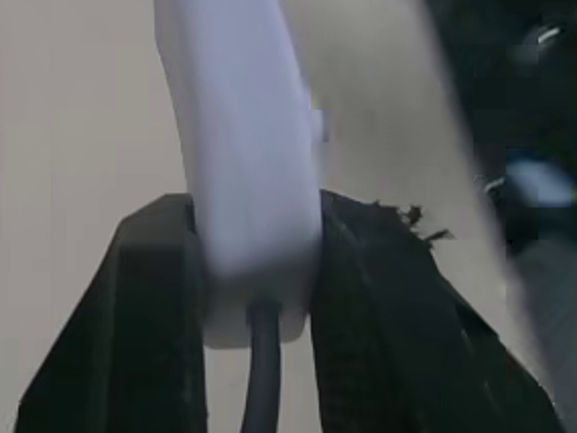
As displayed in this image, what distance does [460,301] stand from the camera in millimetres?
76

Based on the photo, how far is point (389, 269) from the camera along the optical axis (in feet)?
0.256

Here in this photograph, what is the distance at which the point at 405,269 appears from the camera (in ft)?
0.258

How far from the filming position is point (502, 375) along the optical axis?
2.74 inches

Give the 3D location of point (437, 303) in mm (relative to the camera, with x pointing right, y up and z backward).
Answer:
(13, -8, -75)

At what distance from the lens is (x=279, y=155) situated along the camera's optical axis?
0.086 m

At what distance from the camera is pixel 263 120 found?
0.088 meters

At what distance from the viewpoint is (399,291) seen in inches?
2.97

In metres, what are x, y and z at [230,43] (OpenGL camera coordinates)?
(-0.007, 0.020, -0.091)

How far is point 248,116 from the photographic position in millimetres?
87

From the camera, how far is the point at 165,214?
84 millimetres

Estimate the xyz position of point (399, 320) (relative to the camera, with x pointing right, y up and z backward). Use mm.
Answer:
(9, -9, -72)
